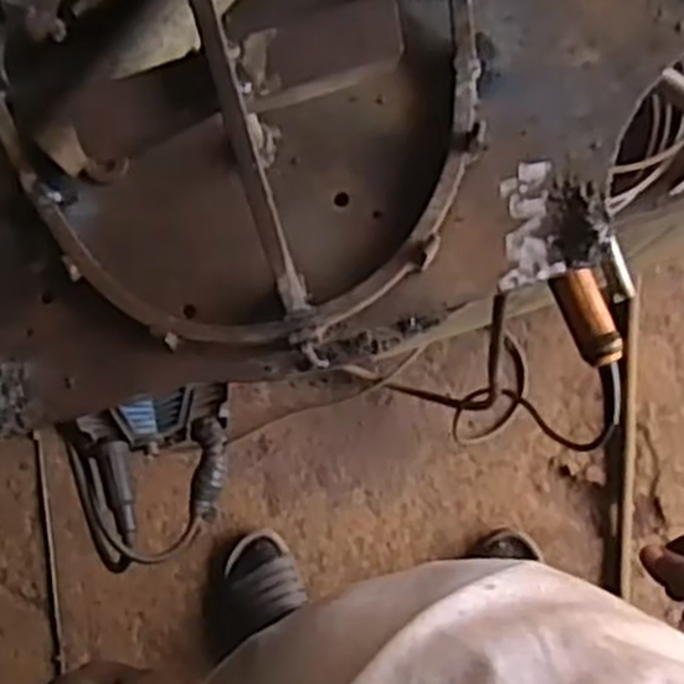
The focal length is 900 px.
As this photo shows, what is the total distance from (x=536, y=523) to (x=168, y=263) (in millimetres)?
864

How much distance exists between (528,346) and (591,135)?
782 millimetres

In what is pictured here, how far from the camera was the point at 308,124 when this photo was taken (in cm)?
48.2

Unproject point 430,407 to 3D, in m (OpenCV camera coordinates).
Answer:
(0.113, 0.093, 1.221)

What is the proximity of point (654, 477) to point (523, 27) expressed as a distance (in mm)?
851

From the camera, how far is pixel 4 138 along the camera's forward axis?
460mm

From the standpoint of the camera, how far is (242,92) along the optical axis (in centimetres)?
38.7

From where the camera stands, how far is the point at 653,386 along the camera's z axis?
4.025ft

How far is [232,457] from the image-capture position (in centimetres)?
121.1

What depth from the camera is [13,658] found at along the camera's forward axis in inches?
44.92

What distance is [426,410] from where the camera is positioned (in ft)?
4.003

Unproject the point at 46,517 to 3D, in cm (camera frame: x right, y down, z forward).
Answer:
(-41.3, 24.4, 119.1)

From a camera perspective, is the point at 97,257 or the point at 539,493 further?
the point at 539,493

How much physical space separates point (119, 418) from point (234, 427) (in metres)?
0.369

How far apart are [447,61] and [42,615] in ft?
3.144

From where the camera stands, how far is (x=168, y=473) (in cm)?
120.4

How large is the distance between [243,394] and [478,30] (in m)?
0.792

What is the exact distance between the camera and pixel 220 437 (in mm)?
895

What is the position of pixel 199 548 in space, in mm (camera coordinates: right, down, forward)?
(-195, 282, 1182)
